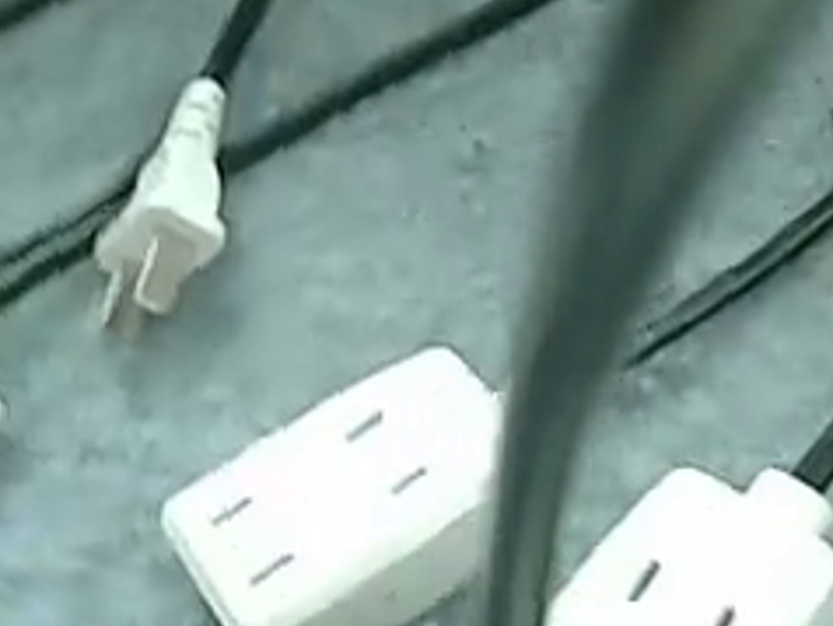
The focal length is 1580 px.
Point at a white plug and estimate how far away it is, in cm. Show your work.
Position in the image: (169, 229)
Opposite edges: (111, 327), (219, 139)
Span in pixels = √((219 − 111)² + (327 − 139)²) = 217 px
Real span ≈ 3.8 cm
Distance from the camera = focal length × real span / span in pixels = 1580 × 3.8 / 217 = 27.7 cm
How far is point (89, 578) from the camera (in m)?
0.242
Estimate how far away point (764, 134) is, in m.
0.274
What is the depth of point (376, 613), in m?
0.220
